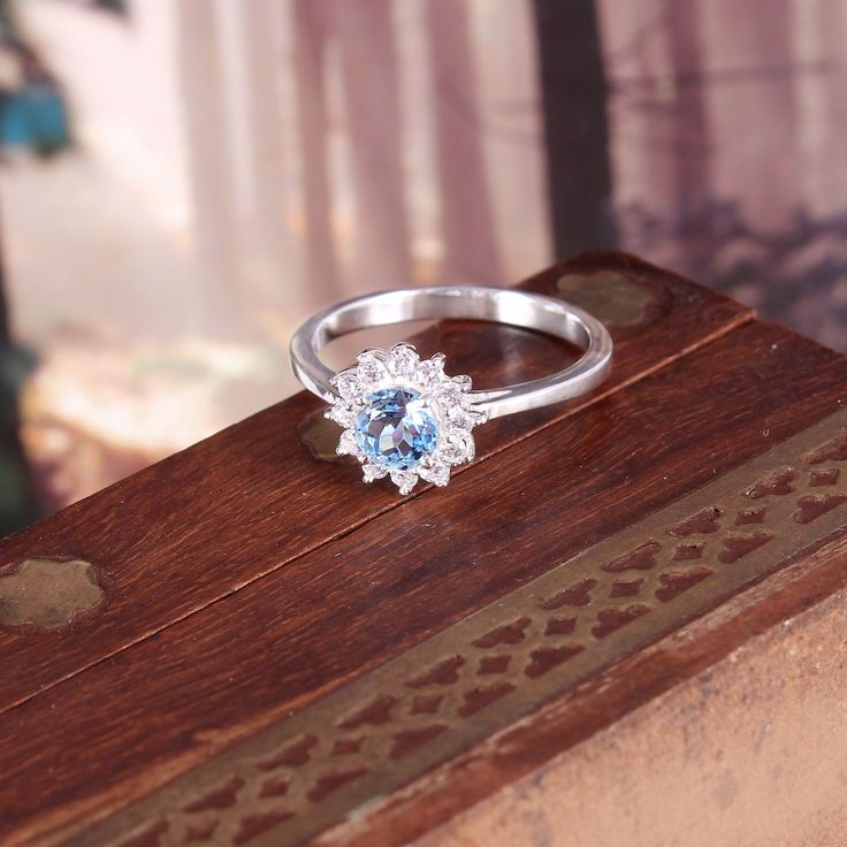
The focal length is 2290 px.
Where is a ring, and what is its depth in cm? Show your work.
Location: (420, 391)
Endpoints: (326, 401), (609, 338)
Apparent span = sqrt((609 - 326)^2 + (401 - 338)^2) = 290 px
Real span: about 1.8 cm
Depth = focal length * real span / apparent span = 2290 * 1.8 / 290 = 14.2 cm
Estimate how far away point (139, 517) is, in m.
0.142
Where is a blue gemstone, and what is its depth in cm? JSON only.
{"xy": [396, 428], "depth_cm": 14.0}
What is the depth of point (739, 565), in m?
0.133
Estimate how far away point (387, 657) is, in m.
0.129
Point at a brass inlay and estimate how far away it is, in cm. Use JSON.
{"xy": [609, 297], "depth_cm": 16.1}
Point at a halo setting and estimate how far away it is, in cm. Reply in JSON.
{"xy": [404, 417], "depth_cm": 14.0}
